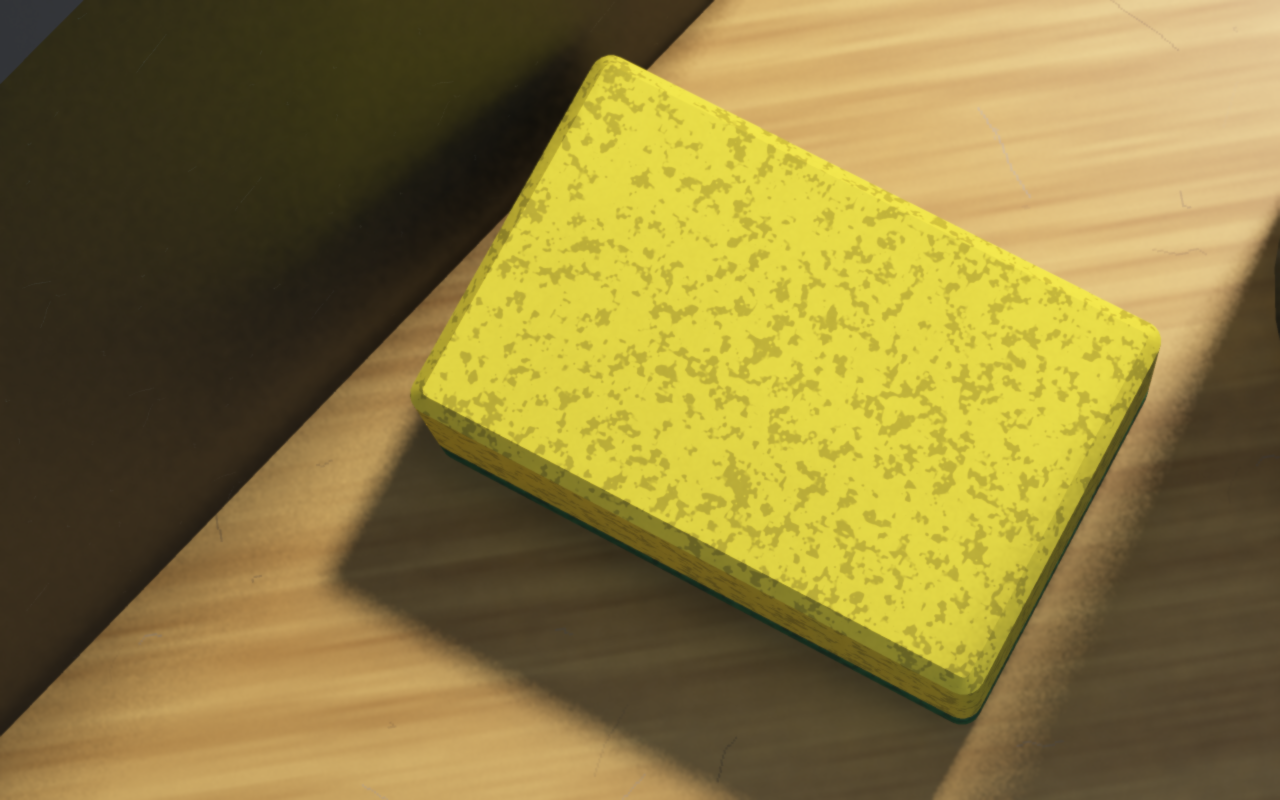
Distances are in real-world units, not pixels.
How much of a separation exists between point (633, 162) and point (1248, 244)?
9.3cm

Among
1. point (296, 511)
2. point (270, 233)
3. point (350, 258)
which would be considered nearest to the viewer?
point (270, 233)

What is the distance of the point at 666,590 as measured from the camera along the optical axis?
0.52 metres

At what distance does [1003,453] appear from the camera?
48.1 centimetres

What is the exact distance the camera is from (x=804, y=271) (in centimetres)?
48.9

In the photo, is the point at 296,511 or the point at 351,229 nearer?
the point at 351,229

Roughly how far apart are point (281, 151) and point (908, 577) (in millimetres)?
105

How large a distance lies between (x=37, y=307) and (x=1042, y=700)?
0.17 meters

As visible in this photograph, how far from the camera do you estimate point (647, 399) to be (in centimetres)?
48.7

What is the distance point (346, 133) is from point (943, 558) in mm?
99

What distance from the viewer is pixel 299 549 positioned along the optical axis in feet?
1.71

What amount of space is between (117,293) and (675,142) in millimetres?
97

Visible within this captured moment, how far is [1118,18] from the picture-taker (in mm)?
529

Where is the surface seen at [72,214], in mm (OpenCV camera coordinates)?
(-63, -21, 399)

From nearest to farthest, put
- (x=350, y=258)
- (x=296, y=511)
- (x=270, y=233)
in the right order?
(x=270, y=233), (x=350, y=258), (x=296, y=511)

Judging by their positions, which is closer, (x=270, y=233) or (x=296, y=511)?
(x=270, y=233)

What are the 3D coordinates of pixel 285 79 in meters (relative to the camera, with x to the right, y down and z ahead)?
(-0.041, -0.037, 0.420)

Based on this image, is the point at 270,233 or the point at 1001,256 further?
the point at 1001,256

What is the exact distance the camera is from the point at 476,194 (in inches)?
20.11

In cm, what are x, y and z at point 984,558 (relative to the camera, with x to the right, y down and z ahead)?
(4.6, 2.1, 47.8)

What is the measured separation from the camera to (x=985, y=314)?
1.592 ft

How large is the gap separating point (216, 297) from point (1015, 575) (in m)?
0.11

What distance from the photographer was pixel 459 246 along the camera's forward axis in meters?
0.52
